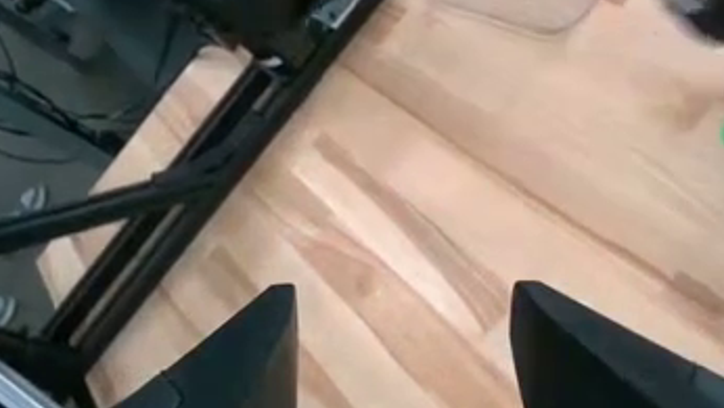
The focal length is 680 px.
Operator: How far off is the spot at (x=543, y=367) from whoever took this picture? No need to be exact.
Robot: about 9 cm
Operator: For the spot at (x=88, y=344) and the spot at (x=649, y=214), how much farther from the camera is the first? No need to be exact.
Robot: about 22 cm
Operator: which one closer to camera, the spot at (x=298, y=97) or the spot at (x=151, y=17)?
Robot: the spot at (x=298, y=97)
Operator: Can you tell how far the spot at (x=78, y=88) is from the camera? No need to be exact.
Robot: about 247 cm
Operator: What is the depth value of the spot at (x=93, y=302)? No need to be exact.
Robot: about 64 cm
